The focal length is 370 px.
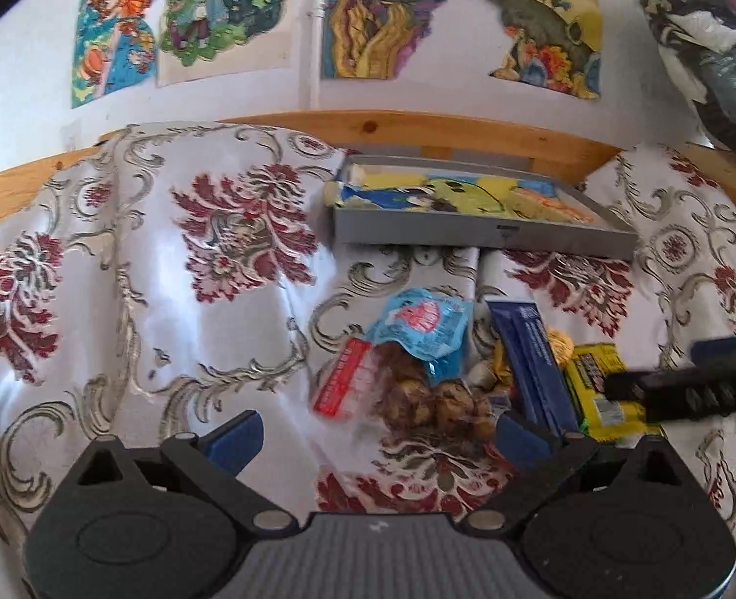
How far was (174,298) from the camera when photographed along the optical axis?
23.7 cm

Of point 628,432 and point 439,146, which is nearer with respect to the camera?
point 628,432

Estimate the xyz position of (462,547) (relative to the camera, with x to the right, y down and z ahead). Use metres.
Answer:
(0.016, 0.041, 0.049)

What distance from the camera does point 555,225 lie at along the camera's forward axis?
33.2 centimetres

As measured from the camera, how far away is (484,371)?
0.25 metres

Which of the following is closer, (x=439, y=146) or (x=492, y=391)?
(x=492, y=391)

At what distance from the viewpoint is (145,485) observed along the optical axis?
0.06 m

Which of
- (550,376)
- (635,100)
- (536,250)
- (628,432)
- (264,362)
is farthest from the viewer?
(635,100)

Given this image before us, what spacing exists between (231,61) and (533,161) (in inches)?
21.47

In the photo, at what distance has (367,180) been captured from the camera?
1.694 ft

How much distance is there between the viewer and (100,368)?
197 millimetres

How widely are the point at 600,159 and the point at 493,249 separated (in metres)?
0.39

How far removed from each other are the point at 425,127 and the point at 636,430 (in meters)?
0.49

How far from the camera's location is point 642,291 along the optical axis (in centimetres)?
30.2

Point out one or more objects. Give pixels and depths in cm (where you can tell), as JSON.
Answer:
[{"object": "light-blue packet", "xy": [421, 323], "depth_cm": 25.0}, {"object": "yellow bar", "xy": [603, 392]}, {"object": "red strip", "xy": [345, 378], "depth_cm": 23.8}, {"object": "shallow grey tray", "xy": [475, 227], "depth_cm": 33.6}, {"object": "long dark-blue bar", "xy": [535, 363], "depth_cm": 22.7}, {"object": "cloth", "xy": [156, 288], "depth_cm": 22.3}]

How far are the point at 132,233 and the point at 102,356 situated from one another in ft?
0.32

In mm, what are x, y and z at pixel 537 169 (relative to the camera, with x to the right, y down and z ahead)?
(281, -223, 538)

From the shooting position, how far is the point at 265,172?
37.3cm
